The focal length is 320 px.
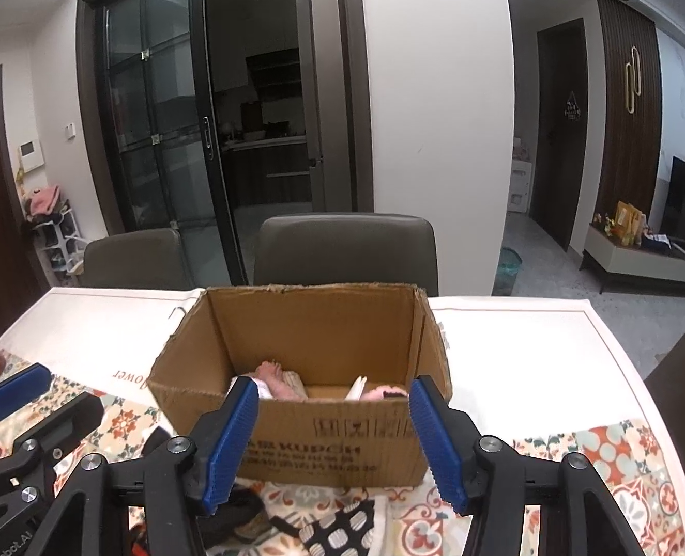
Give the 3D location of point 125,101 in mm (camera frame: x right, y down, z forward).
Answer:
(-1164, -990, 1241)

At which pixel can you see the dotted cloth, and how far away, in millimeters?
(349, 536), 194 millimeters

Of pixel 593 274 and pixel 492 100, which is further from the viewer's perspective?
pixel 593 274

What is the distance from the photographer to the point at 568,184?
7.240ft

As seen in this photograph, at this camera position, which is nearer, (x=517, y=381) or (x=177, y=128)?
(x=517, y=381)

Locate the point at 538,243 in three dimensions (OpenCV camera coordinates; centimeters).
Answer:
(176.1, -33.5, 246.5)

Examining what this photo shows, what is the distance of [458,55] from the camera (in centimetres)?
95.0

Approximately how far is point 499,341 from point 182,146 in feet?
5.230

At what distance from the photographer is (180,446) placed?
2.78 inches

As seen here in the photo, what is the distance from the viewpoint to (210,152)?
134.8 centimetres

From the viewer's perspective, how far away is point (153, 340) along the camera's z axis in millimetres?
483

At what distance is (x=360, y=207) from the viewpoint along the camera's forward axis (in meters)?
1.337

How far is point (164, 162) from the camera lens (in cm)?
142.1

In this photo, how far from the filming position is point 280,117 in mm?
3232

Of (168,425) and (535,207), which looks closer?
(168,425)

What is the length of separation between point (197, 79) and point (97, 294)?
3.619ft

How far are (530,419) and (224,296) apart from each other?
39.2cm

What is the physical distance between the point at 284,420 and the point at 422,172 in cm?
120.7
